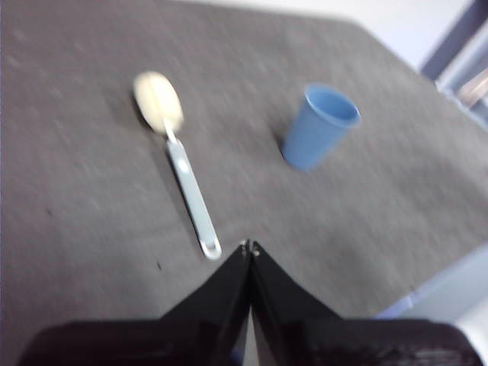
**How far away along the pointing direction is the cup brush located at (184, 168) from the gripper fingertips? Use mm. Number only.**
281

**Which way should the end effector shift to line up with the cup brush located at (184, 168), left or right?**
left

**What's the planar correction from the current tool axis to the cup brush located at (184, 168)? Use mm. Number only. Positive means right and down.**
[-79, 57]

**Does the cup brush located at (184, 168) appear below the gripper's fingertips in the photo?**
no

